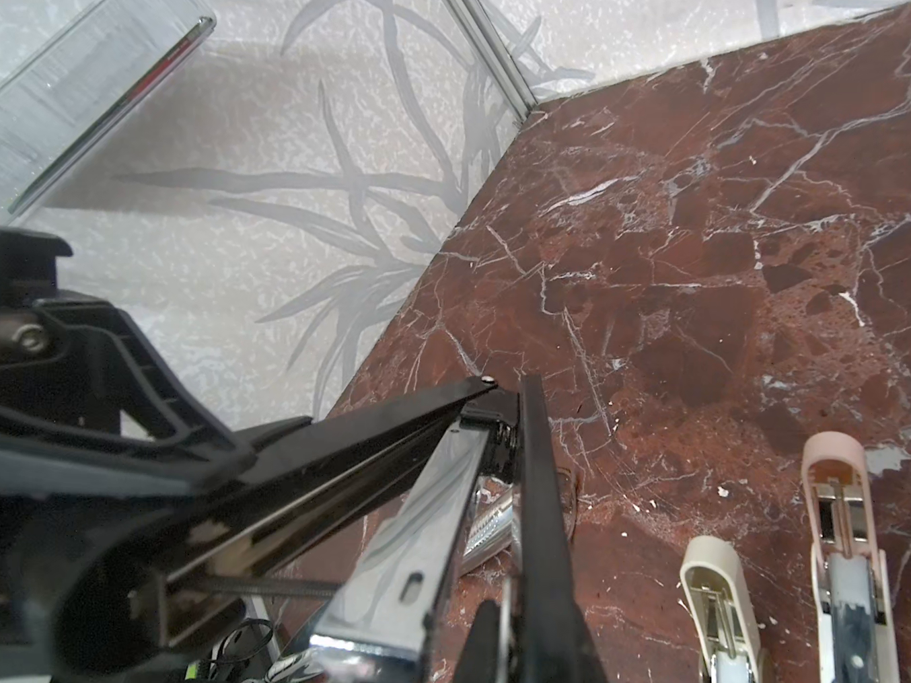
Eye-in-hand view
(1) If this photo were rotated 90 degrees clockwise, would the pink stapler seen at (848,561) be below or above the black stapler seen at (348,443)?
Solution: Below.
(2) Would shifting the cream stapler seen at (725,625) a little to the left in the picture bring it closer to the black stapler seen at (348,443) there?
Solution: Yes.
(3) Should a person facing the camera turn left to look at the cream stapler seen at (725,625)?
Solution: Yes.
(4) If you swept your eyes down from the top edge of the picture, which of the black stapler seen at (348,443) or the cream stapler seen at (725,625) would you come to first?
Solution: The black stapler.
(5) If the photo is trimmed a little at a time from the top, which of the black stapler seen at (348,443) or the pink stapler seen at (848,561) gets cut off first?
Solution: The black stapler.
